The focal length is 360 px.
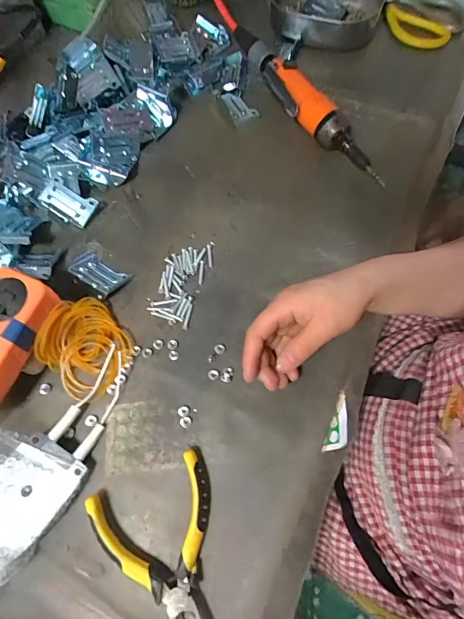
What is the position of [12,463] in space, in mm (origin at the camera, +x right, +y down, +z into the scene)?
(-181, 127, 301)

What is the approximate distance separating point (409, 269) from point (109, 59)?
0.437 m

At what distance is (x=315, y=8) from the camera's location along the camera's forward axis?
0.522 metres

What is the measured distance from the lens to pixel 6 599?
29.5 centimetres

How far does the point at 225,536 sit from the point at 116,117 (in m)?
0.465

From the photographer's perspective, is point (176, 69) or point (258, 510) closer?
point (258, 510)

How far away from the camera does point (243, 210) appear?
1.408 ft

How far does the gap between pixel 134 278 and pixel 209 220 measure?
0.109 m

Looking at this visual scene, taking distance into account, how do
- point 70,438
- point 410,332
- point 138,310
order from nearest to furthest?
point 70,438
point 138,310
point 410,332

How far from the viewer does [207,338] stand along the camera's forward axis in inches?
14.41

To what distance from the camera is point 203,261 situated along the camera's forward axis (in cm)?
39.6

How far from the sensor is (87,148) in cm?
44.5

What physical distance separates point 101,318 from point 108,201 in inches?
6.17

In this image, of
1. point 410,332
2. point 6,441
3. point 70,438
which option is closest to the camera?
point 6,441

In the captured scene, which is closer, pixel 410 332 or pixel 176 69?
pixel 410 332

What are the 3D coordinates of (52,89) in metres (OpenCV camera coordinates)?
(-0.230, -0.281, 0.466)

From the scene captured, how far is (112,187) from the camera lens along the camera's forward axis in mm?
442

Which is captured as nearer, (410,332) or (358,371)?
(358,371)

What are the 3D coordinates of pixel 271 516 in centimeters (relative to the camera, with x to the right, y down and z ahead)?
(3.3, 17.4, 30.5)

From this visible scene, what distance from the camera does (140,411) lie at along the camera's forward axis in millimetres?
343

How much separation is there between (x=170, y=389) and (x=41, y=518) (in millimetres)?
142

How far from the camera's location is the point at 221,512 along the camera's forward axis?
309mm

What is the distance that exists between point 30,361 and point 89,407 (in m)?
0.070
